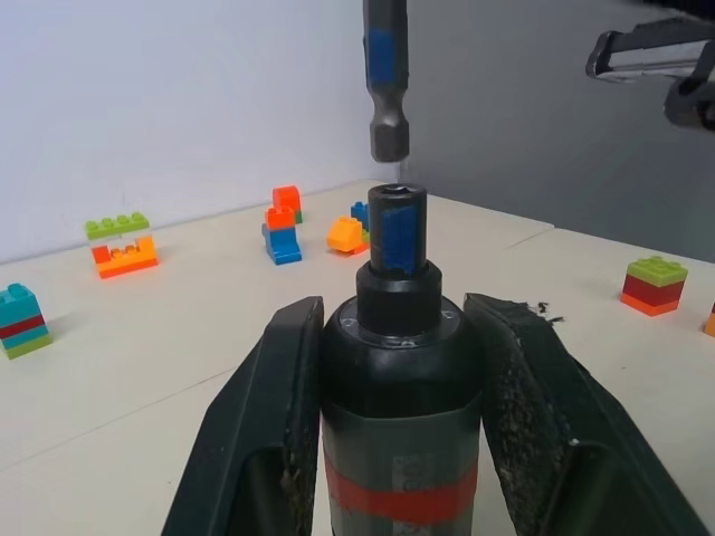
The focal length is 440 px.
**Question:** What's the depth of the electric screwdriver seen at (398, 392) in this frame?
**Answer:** The camera sees the electric screwdriver seen at (398, 392) at a depth of 75 millimeters.

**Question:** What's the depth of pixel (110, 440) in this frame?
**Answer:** The camera sees pixel (110, 440) at a depth of 251 millimeters.

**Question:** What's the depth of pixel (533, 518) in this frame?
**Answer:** The camera sees pixel (533, 518) at a depth of 66 millimeters.

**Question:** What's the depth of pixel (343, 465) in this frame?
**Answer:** The camera sees pixel (343, 465) at a depth of 85 millimeters.

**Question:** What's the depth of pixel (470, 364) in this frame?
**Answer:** The camera sees pixel (470, 364) at a depth of 80 millimeters.

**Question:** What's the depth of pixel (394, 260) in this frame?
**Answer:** The camera sees pixel (394, 260) at a depth of 80 millimeters.

